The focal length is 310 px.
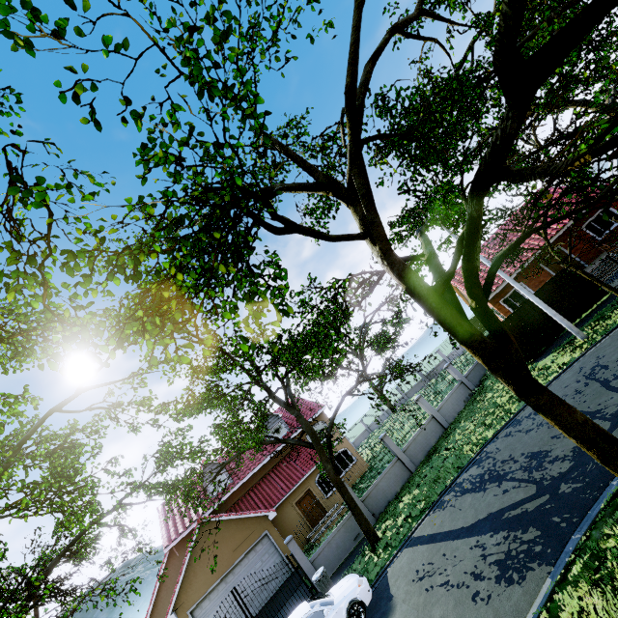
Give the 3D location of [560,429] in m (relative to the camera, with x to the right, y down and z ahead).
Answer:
(4.27, 2.04, 5.25)

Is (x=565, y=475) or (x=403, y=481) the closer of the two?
(x=565, y=475)

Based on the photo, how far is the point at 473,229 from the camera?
355 centimetres

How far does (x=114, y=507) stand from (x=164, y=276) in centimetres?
1160

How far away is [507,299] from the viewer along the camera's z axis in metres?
22.8

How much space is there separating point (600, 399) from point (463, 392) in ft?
38.1

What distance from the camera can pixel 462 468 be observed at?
13.5 meters

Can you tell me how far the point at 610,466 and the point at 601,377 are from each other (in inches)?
308

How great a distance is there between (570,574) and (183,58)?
1055 centimetres

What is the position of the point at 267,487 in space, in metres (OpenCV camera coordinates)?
(-3.19, 13.84, 24.00)

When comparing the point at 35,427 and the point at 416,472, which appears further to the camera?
the point at 416,472

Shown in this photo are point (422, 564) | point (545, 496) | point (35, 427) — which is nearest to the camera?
point (545, 496)

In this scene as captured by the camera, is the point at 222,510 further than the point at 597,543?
Yes

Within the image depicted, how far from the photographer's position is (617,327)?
12.9 metres

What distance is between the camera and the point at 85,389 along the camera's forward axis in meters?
12.4

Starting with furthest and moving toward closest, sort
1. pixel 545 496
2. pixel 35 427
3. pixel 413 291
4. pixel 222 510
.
pixel 222 510
pixel 35 427
pixel 545 496
pixel 413 291

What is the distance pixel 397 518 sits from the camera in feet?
47.0

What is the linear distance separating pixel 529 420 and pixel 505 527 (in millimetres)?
5328

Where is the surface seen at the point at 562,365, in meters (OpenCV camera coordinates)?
(11.51, 2.57, 14.03)

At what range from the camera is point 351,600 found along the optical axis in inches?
399

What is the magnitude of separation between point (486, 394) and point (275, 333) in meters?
19.1

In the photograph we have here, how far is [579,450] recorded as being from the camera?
28.2ft

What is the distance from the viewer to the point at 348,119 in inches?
222
